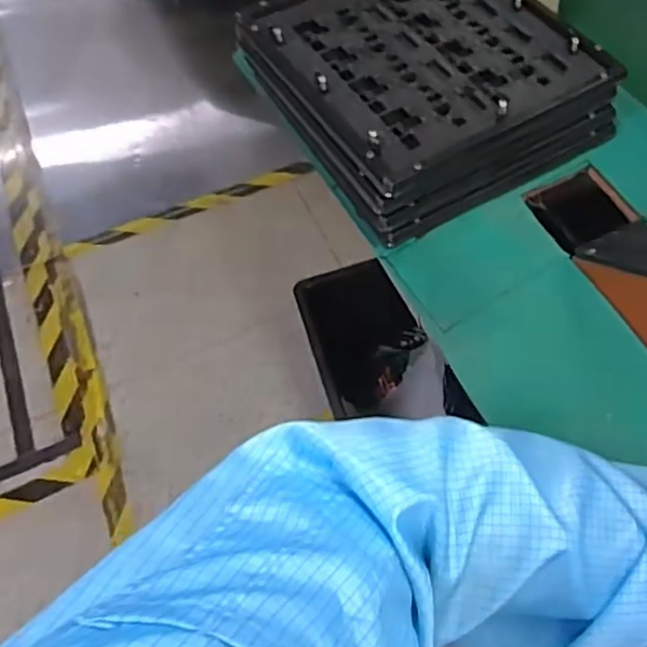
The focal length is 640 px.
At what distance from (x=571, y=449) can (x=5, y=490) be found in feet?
4.002

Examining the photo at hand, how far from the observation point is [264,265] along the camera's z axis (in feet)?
4.967

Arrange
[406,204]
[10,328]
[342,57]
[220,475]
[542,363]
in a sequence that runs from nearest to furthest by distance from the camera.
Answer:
[220,475] < [542,363] < [406,204] < [342,57] < [10,328]

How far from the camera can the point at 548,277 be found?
52.6 centimetres

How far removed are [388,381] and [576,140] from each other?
2.153ft

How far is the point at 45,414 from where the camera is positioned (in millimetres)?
1411

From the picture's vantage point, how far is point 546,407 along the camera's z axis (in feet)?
1.585

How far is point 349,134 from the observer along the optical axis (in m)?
0.569

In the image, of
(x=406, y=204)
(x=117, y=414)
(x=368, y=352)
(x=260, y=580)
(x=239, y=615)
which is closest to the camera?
(x=239, y=615)

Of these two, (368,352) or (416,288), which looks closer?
(416,288)

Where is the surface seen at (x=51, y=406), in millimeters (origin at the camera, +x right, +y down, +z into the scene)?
(-509, 163, 1420)

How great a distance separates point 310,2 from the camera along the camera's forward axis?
27.48 inches

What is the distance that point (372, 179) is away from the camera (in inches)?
21.49

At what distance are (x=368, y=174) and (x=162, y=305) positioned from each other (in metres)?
1.034

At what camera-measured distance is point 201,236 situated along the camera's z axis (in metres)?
1.590

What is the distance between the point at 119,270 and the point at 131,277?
0.124 ft

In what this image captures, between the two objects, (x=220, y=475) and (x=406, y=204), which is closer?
(x=220, y=475)

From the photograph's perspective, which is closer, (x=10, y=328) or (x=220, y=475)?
(x=220, y=475)

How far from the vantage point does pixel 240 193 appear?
1651mm

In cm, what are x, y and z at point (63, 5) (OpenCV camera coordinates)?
(-72.2, -92.4, 208.2)

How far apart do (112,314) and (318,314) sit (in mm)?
604

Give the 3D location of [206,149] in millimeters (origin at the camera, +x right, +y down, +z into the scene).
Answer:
(-290, -466, 1834)

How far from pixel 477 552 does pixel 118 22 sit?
216.2 centimetres
